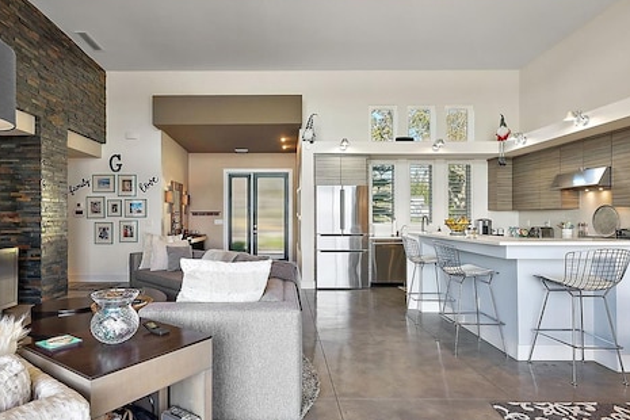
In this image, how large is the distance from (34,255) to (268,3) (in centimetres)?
417

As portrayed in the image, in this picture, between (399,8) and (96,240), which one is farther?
(96,240)

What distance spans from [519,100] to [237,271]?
640 cm

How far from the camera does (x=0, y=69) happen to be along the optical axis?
992mm

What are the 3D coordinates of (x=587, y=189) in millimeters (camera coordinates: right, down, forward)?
(3702, -290, 5556)

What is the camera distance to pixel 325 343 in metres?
3.59

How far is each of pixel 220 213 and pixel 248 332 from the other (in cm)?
711

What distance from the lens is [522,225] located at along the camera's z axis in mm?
6971

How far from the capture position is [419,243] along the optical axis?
486 centimetres

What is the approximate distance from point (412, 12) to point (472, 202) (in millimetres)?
3582

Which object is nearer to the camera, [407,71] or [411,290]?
[411,290]

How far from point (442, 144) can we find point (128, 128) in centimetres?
532

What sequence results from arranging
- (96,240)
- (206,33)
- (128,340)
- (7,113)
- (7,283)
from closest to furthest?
1. (7,113)
2. (128,340)
3. (7,283)
4. (206,33)
5. (96,240)

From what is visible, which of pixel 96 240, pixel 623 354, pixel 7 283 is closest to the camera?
pixel 623 354

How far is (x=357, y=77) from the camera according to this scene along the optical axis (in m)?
6.62

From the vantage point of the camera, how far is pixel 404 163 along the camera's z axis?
6895 mm

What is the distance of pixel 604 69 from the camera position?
5026 millimetres

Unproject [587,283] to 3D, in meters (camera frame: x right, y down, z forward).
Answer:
(2.01, 0.55, 3.02)

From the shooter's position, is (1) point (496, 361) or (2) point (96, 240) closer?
(1) point (496, 361)

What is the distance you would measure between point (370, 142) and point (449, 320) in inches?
119

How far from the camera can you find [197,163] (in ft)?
29.2

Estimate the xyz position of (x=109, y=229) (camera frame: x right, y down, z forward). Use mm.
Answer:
(-3654, 347, 6359)

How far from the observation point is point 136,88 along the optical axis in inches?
250
